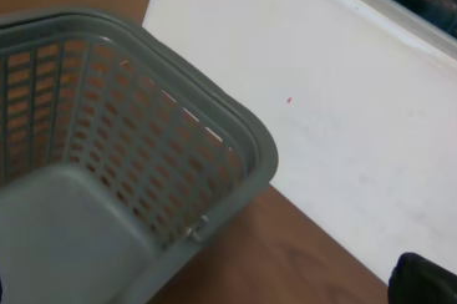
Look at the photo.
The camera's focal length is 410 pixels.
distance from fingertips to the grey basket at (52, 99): 17.4 inches
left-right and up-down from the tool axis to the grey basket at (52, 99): left 6.7 inches / down 4.3 inches
